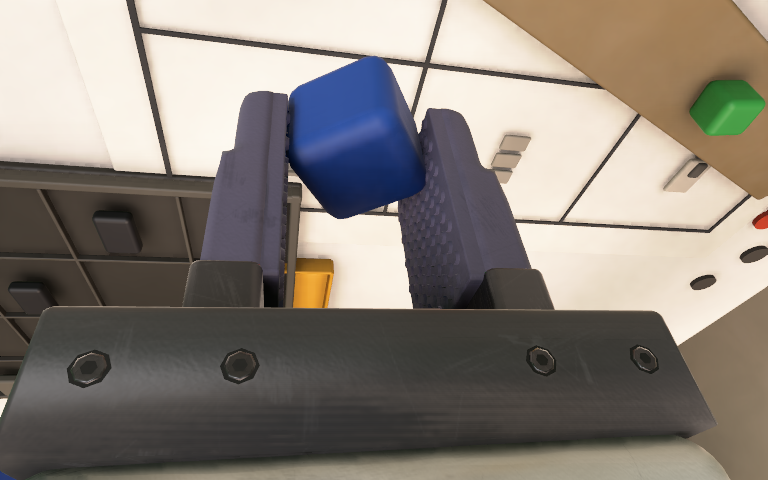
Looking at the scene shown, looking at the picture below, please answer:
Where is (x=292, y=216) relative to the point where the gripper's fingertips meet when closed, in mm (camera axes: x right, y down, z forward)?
(-66, 3, 257)

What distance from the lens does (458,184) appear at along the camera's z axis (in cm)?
10.2

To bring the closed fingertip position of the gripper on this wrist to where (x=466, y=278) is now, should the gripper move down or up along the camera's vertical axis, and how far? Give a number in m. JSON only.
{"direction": "down", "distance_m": 0.030}

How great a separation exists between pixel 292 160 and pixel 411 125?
31mm

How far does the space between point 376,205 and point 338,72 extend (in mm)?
33

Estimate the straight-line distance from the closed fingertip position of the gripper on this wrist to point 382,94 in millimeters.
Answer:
30

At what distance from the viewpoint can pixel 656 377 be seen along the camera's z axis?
7.2 cm

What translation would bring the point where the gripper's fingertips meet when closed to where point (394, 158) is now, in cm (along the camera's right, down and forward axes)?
(1.2, 0.5, -2.5)

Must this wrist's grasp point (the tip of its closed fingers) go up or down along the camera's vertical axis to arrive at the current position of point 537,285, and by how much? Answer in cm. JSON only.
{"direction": "down", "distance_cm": 3.1}

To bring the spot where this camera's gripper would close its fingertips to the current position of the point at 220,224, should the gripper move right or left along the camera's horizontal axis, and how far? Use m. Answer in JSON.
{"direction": "left", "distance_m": 0.020}

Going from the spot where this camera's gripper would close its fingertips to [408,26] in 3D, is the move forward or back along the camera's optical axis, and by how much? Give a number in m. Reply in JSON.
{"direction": "forward", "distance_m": 0.155}

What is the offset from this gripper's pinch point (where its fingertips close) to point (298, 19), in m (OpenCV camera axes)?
(-0.041, -0.107, 0.145)

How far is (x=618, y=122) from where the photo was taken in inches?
14.20

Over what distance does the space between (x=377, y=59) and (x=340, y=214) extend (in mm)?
38

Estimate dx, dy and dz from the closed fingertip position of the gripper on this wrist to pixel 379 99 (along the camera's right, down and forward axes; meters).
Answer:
(0.008, -0.007, -0.029)

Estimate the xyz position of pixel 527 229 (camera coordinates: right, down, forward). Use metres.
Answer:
(0.141, -0.010, 0.458)

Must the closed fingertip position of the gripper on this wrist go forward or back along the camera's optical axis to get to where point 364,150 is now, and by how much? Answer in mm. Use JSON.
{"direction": "back", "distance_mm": 27}

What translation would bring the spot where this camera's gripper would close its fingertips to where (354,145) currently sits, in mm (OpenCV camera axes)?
(3, 3, -28)

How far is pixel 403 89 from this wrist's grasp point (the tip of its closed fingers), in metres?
0.21

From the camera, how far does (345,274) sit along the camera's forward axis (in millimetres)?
497
